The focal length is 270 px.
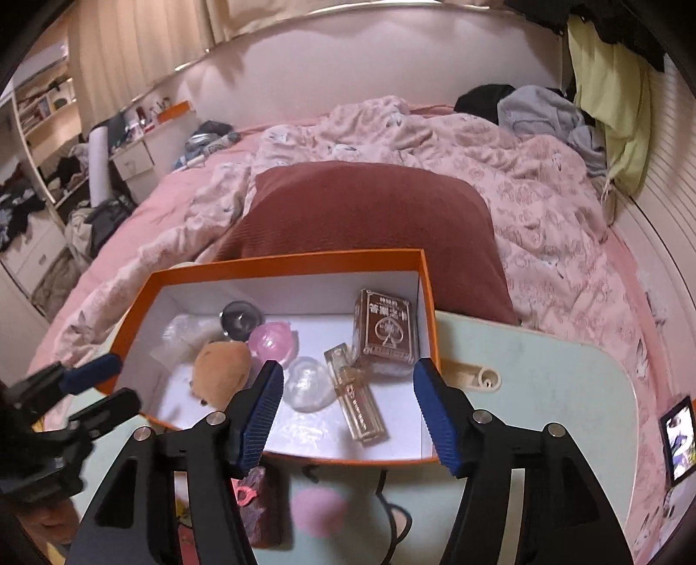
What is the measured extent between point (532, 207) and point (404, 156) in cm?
25.4

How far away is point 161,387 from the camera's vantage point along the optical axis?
19.8 centimetres

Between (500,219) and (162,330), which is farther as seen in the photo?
(500,219)

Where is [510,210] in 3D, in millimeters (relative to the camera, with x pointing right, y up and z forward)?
(279, 146, 380)

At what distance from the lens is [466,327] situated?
0.643 ft

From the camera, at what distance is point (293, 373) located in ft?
0.627

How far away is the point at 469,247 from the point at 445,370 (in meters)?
0.107

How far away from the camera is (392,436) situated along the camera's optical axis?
0.498 ft

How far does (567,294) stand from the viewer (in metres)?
0.295

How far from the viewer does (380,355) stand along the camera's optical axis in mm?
164

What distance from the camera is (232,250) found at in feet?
0.924

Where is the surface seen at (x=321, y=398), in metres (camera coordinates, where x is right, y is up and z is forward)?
(-0.017, -0.070, 0.172)

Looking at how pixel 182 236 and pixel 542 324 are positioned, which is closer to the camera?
pixel 542 324

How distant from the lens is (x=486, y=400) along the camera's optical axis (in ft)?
0.510

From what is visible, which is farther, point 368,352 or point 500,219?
point 500,219

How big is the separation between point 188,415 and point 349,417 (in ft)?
0.447

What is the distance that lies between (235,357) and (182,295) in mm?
96

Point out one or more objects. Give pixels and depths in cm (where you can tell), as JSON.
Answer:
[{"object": "brown card pack", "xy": [385, 333], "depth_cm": 17.2}, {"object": "pink duvet", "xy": [544, 196]}, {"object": "maroon pillow", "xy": [370, 209], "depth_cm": 22.2}, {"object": "box", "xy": [279, 261], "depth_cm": 18.4}, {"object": "phone", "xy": [677, 439]}, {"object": "red block", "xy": [261, 500], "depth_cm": 11.3}]
